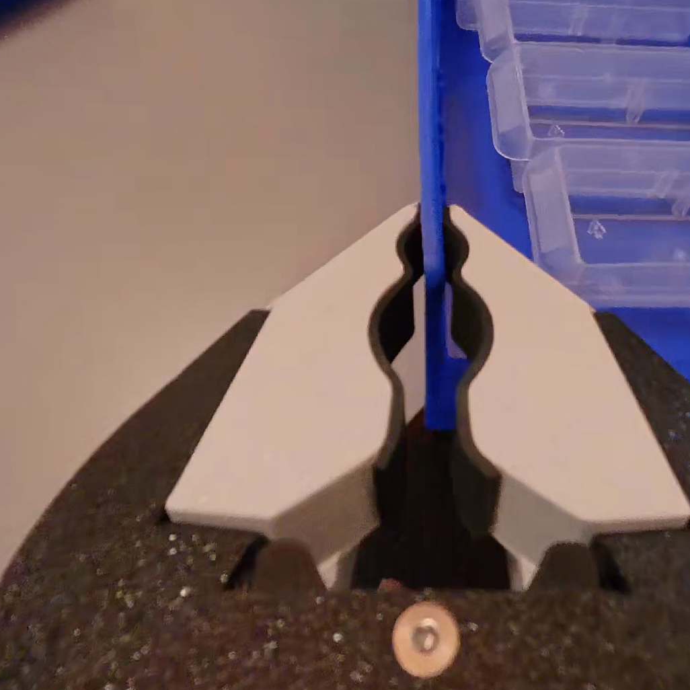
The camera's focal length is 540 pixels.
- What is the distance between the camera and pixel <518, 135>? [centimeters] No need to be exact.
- Depth: 21cm.
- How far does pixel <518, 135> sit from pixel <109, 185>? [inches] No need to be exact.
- Roughly 7in in a straight line.
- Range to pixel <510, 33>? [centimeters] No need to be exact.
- Maybe 23cm.
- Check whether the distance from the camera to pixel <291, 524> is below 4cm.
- No.
